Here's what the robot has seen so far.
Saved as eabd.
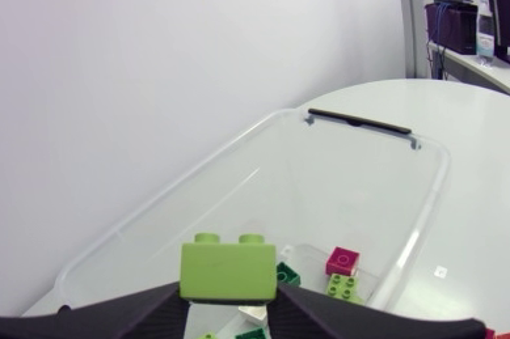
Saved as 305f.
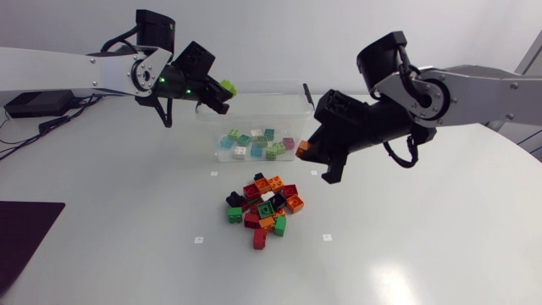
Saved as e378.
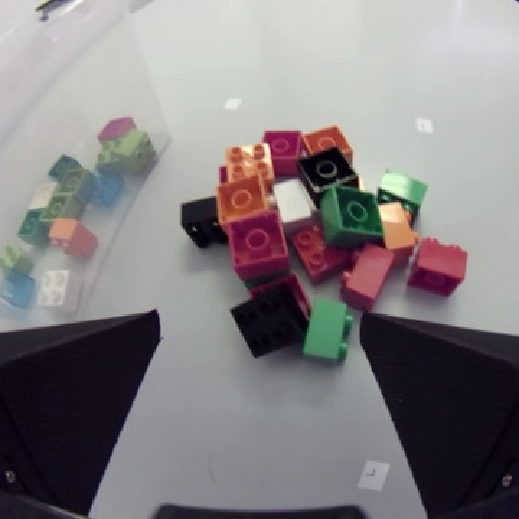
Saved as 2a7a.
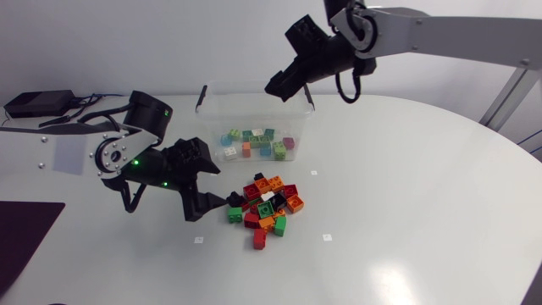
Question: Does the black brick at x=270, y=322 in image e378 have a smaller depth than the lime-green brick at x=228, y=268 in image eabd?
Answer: No

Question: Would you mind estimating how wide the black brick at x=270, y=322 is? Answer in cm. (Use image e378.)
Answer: 3.5

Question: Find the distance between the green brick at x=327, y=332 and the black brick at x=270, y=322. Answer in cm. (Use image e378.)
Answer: 3.2

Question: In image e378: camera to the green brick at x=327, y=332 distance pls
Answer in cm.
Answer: 16.7

